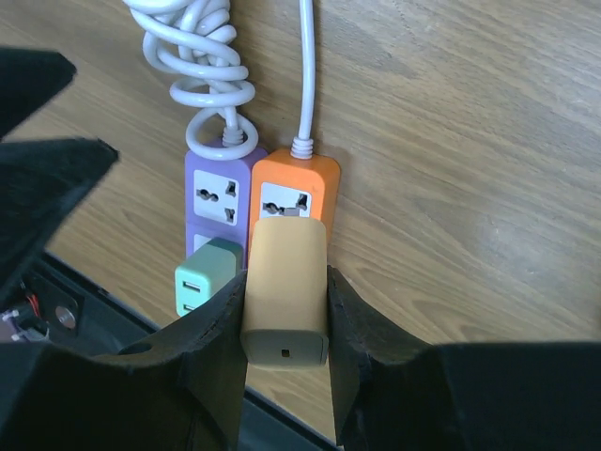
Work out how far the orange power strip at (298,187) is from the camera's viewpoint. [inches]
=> About 8.9 in
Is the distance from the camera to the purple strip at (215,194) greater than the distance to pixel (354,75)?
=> Yes
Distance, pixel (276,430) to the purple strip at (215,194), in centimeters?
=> About 27.4 cm
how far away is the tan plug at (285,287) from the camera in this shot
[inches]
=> About 4.7 in
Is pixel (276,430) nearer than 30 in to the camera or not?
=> Yes
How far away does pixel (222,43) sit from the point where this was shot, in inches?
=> About 8.3 in
